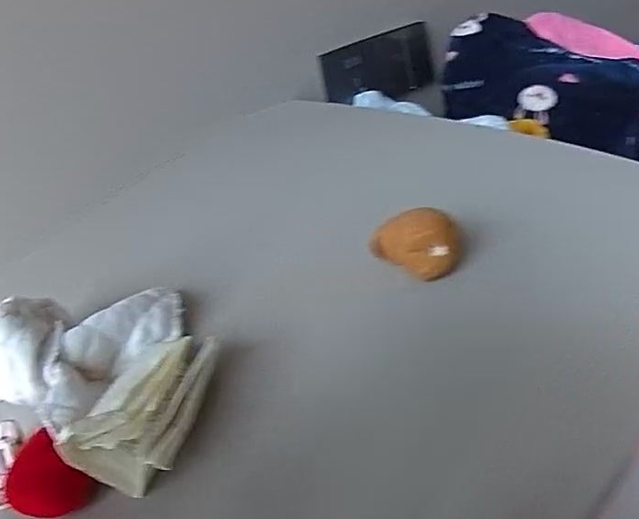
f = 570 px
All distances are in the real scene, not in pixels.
- What is the direct line distance between the spot at pixel (303, 413) and the spot at pixel (634, 433)? Use a full sentence.
- The estimated distance from the spot at pixel (634, 433) to the spot at pixel (303, 413) is 14 cm.
- What's the camera's distance to the spot at pixel (602, 441)? Use a full sentence.
- The image puts the spot at pixel (602, 441) at a depth of 18 cm.
- Measure the straight-line distance from the spot at pixel (95, 251) to the spot at pixel (239, 73). Reply in plain English.
- Straight-line distance, the spot at pixel (95, 251) to the spot at pixel (239, 73): 25 cm.
- Can you tell how far the spot at pixel (199, 298) is from the camera? Use a full sentence.
- Measured from the camera, the spot at pixel (199, 298) is 33 cm away.
- How far away does the spot at pixel (95, 251) sit from the point where this was shot? Use a full sentence.
- The camera is separated from the spot at pixel (95, 251) by 44 cm.
- which is deeper the spot at pixel (239, 73) or the spot at pixel (412, 475)
Use a full sentence.
- Comparing how far the spot at pixel (239, 73) and the spot at pixel (412, 475) are from the camera, the farther is the spot at pixel (239, 73).
- Between the spot at pixel (303, 413) and the spot at pixel (634, 433), which is at greater depth? Use a full sentence.
- Of the spot at pixel (303, 413) and the spot at pixel (634, 433), the camera is farther from the spot at pixel (303, 413).
